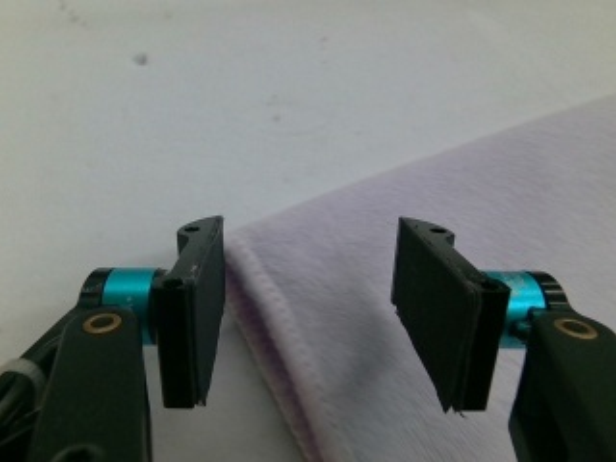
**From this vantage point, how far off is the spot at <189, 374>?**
Roughly 6.9 centimetres.

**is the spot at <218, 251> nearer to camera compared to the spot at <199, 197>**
Yes.

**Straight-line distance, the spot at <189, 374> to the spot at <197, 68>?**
13.2 centimetres or so.

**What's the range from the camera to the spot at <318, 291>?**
12.3 centimetres or so.

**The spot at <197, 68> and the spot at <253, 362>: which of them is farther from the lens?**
Looks like the spot at <197, 68>.

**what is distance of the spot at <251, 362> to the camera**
Estimated at 10.8 centimetres.

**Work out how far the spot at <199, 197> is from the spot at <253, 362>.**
Roughly 5.5 centimetres in a straight line.

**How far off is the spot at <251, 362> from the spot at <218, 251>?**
I get 3.5 centimetres.

